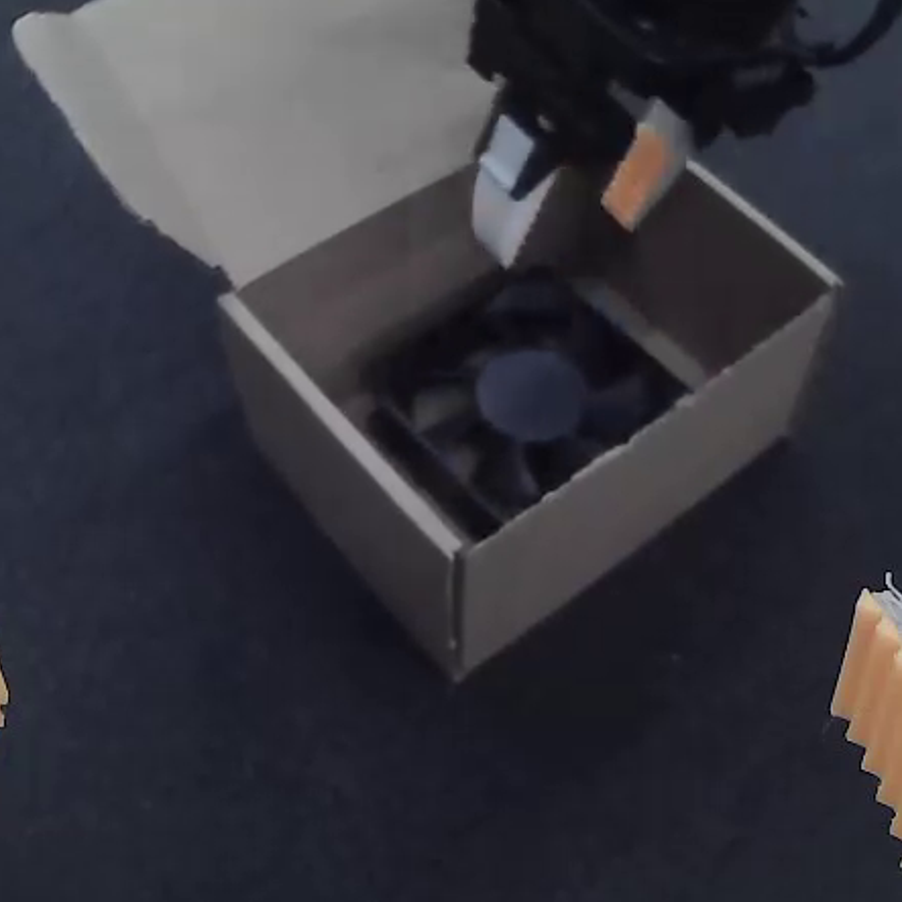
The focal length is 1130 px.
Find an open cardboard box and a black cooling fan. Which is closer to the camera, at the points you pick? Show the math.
Open cardboard box: at (581, 538), depth ~ 35.7 cm
Black cooling fan: at (524, 400), depth ~ 41.1 cm
Comparison: 35.7 < 41.1
Closer: open cardboard box
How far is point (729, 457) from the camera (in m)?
0.401
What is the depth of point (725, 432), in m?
0.379
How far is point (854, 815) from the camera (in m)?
0.341
